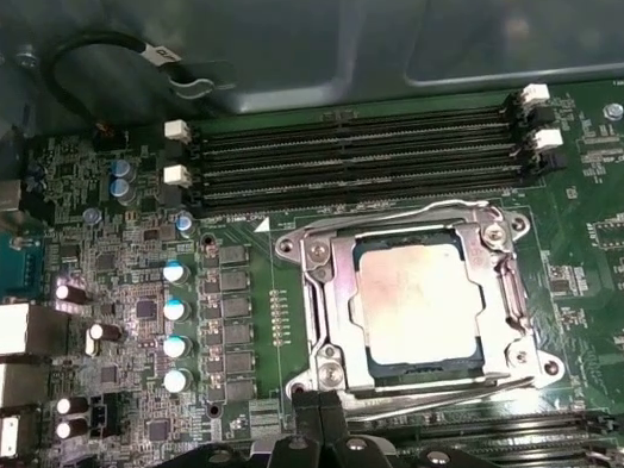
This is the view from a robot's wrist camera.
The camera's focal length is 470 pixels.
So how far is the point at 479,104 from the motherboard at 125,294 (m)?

approx. 0.170 m

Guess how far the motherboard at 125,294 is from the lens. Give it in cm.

approx. 18.7 cm

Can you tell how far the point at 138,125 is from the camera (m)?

approx. 0.209 m

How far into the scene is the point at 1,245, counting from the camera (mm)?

approx. 182 mm

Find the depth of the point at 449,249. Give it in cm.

approx. 18.4 cm

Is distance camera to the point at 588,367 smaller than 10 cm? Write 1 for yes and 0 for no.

0

